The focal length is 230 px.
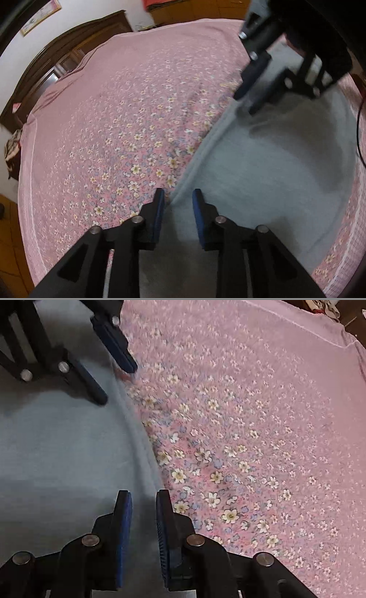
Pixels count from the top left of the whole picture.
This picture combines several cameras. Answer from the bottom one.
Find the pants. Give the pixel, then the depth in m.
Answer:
[28,478], 0.122 m

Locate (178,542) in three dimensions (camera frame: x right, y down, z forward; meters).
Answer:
(-0.001, 0.037, 0.085)

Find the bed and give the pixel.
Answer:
(310,420)

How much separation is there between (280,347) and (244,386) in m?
0.238

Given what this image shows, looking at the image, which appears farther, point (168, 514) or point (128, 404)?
point (128, 404)

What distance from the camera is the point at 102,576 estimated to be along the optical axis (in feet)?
0.214

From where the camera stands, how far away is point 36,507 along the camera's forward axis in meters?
0.117

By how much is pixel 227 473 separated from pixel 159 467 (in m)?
0.065

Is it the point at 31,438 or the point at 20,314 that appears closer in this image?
the point at 20,314

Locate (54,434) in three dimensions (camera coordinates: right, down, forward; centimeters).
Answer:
(-9.0, -0.9, 14.2)

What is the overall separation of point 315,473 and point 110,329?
0.944ft

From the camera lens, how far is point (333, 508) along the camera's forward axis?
25.2 centimetres

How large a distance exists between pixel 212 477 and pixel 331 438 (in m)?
0.285

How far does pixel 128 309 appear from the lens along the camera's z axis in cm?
26.1

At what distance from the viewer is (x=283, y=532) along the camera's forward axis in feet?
0.633

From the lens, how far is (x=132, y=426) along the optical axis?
171mm

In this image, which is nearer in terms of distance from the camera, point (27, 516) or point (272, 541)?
point (27, 516)

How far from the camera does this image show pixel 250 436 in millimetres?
237

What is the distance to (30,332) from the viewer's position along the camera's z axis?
113mm
